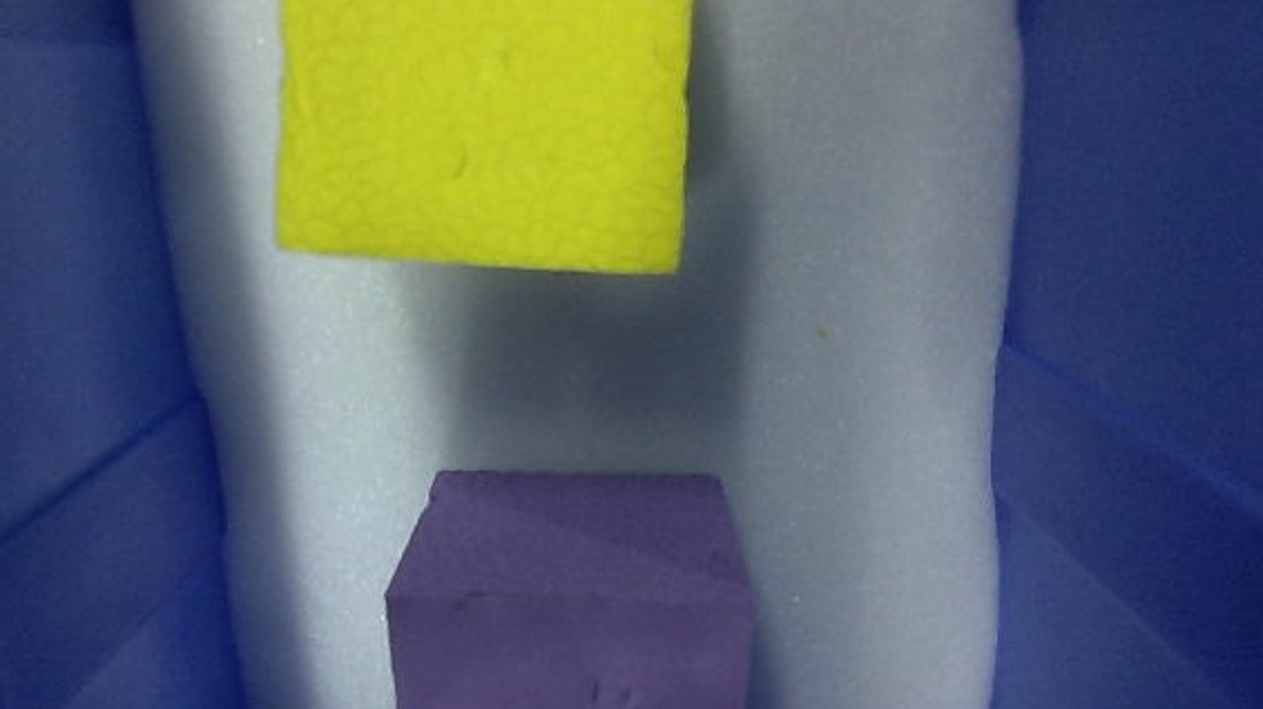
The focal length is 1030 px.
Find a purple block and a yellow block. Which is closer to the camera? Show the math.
Purple block: at (574, 687), depth ≈ 17.1 cm
Yellow block: at (487, 61), depth ≈ 14.5 cm
Depths: 14.5 < 17.1
Closer: yellow block
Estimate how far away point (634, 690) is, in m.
0.17
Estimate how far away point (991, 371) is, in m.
0.22
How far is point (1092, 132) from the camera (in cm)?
17.6
